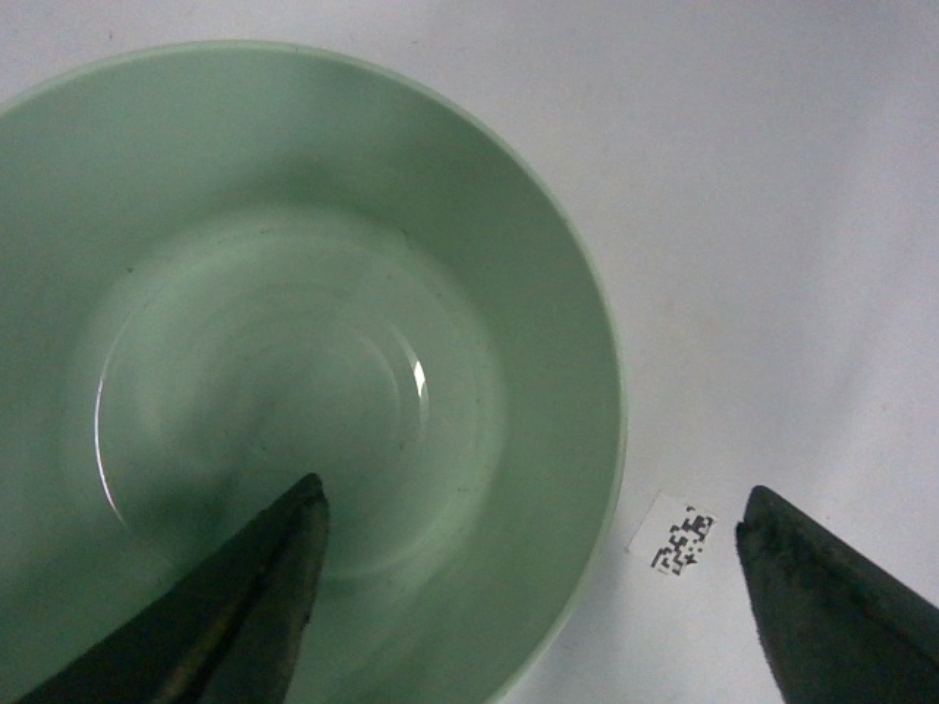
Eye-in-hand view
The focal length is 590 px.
- the small code sticker near (x=669, y=539) lateral position vs fingertips: 3.8 centimeters right
- the green bowl near (x=282, y=270) lateral position vs fingertips: 5.5 centimeters left
- the small code sticker near (x=669, y=539) approach depth from the fingertips: 2.9 centimeters
